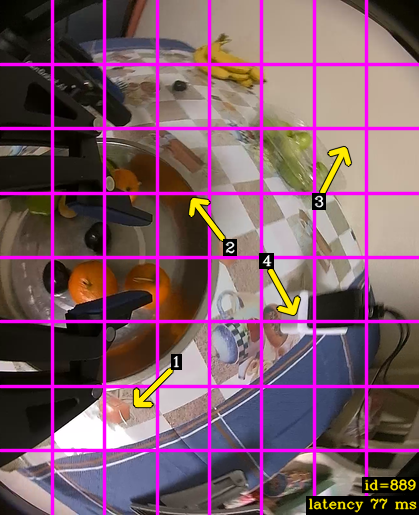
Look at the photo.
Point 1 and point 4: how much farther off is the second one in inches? roughly 2 inches
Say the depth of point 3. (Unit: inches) roughly 11 inches
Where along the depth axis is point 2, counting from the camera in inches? roughly 7 inches
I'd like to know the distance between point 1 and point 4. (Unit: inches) roughly 7 inches
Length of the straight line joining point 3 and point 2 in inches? roughly 14 inches
